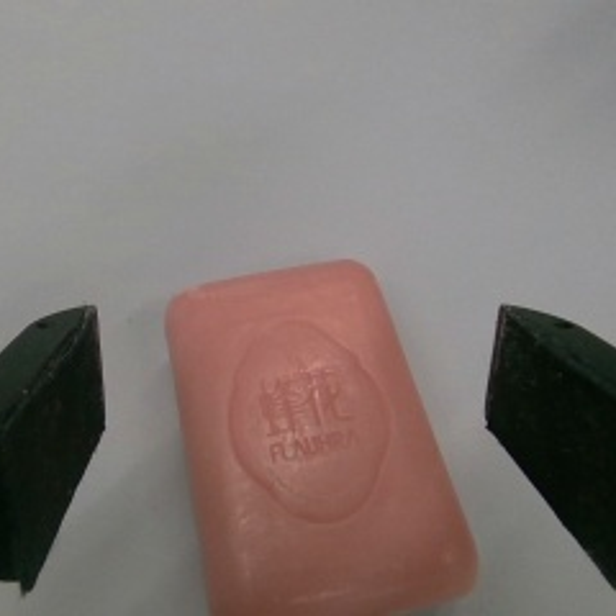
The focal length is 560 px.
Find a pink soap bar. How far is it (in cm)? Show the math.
Pixel: (337, 535)
Endpoints: (190, 466), (430, 426)
Size in the image = √((430 - 190)² + (466 - 426)²) = 243 px
Actual size ≈ 5.0 cm
Distance = focal length · actual size / size in the image = 560 · 5.0 / 243 = 11.5 cm
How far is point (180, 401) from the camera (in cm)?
12.4
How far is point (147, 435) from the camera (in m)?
0.143
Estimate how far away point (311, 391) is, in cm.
11.8
